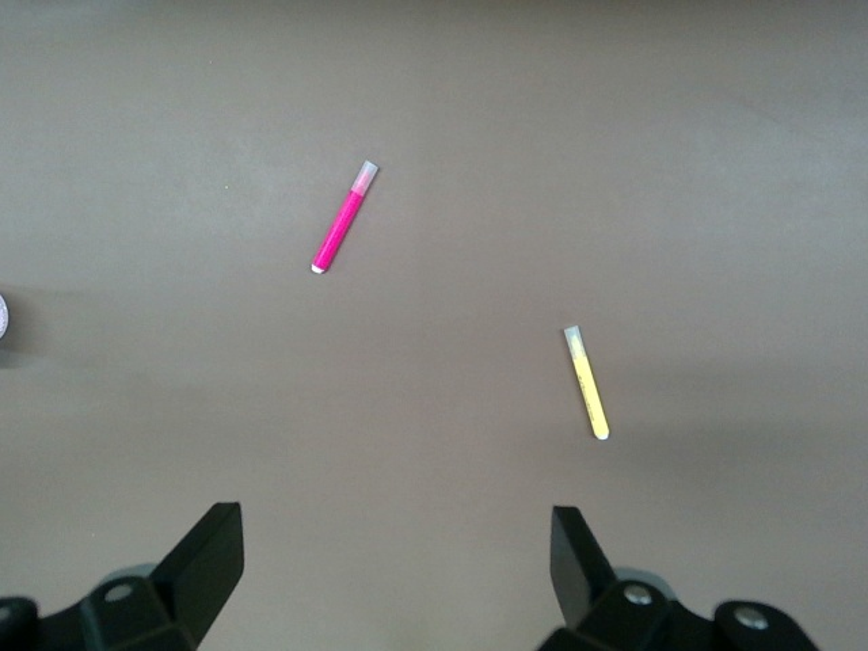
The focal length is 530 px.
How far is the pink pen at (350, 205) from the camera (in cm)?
57.7
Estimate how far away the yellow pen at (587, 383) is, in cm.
60.4
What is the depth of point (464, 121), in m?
0.56
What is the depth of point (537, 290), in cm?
57.7
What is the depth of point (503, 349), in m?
0.59
